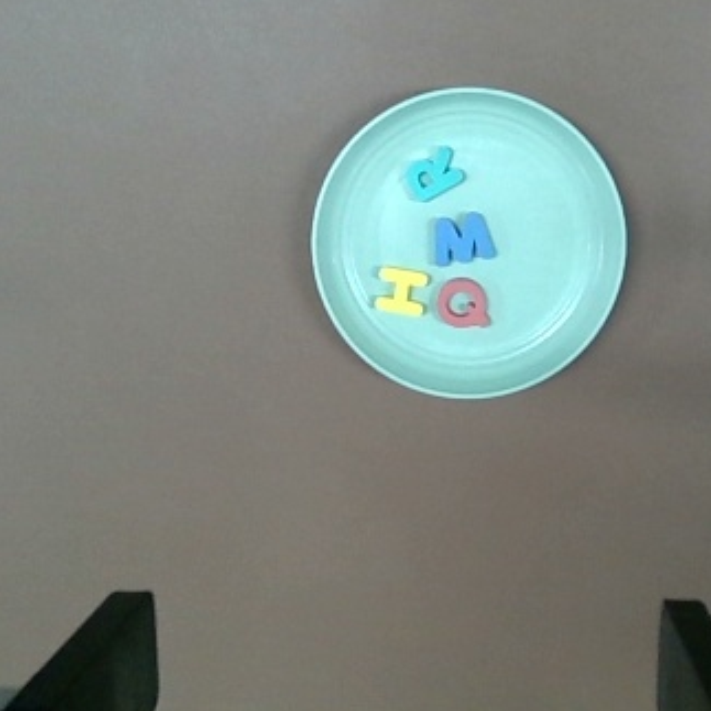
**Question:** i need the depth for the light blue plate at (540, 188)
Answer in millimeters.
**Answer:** 555

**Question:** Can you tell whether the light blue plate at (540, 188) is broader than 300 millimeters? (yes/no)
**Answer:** No

